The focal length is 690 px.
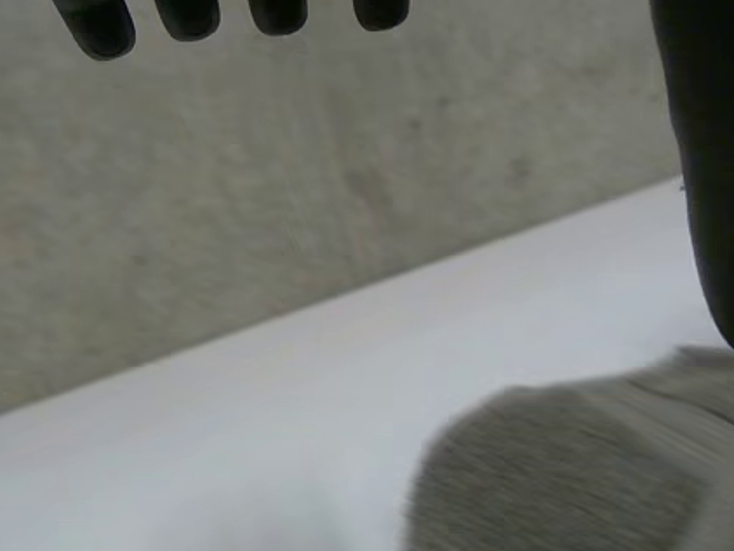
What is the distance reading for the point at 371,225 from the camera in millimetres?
729

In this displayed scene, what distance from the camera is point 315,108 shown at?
0.684m

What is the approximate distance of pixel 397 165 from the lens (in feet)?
2.377

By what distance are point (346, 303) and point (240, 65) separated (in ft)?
0.845

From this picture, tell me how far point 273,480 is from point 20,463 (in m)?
0.242

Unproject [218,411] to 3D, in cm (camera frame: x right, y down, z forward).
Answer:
(-11.3, 10.3, 53.4)

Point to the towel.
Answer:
(673,522)

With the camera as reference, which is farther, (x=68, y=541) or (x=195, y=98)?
(x=195, y=98)

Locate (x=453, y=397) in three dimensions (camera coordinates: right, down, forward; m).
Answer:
(0.057, 0.080, 0.452)

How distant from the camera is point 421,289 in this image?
68.6 cm

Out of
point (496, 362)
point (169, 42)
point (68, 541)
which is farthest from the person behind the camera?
point (169, 42)

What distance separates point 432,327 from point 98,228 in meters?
0.325

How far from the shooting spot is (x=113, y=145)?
63.4 cm

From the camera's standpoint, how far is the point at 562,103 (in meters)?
0.770

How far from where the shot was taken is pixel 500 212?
0.773 meters

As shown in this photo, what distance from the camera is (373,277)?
0.740 m

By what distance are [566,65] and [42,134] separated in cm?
55.2

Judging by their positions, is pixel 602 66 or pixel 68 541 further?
pixel 602 66
